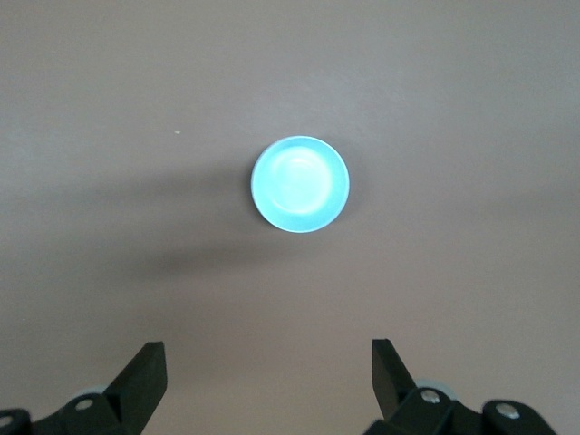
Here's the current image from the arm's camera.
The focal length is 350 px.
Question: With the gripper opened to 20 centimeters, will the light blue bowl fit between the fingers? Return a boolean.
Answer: true

